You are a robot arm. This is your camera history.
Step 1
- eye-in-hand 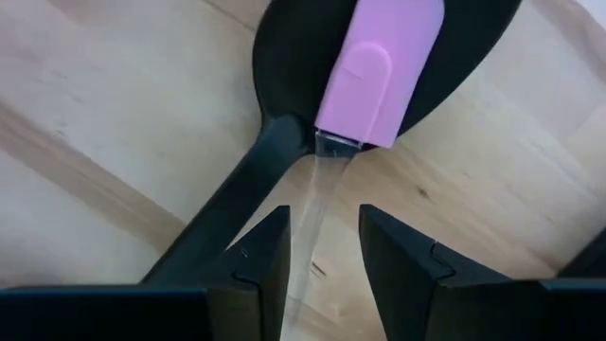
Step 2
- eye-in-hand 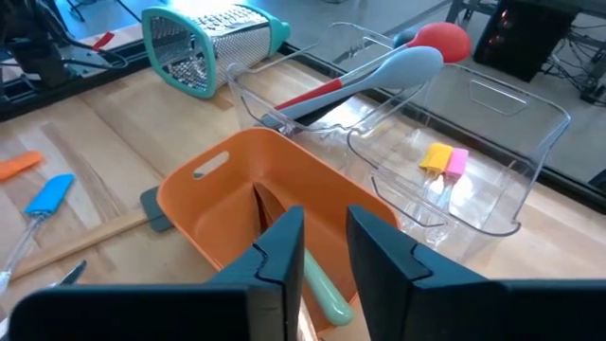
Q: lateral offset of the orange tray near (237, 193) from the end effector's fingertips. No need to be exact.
left by 0.09 m
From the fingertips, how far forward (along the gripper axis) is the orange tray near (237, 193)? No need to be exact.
0.24 m
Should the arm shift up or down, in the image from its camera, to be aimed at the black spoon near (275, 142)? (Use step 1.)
up
